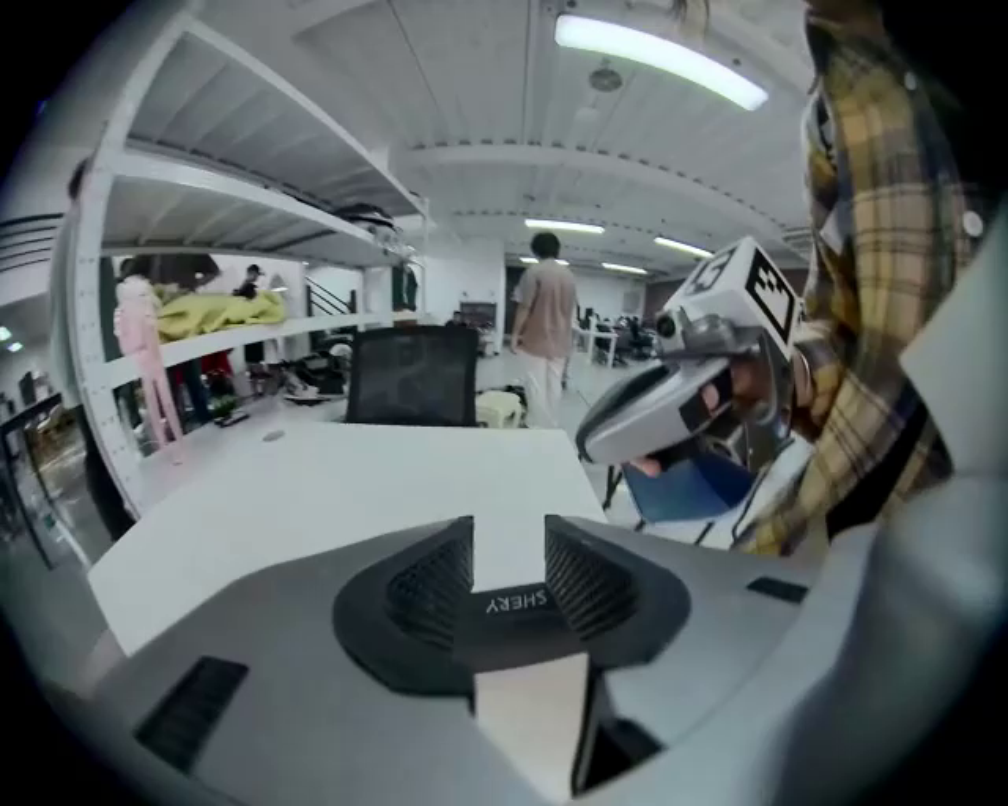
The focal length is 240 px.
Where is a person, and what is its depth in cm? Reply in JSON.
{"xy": [548, 307], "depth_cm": 157.3}
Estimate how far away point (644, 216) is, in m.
2.968
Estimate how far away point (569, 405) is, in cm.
296.6
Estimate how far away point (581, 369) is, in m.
4.472
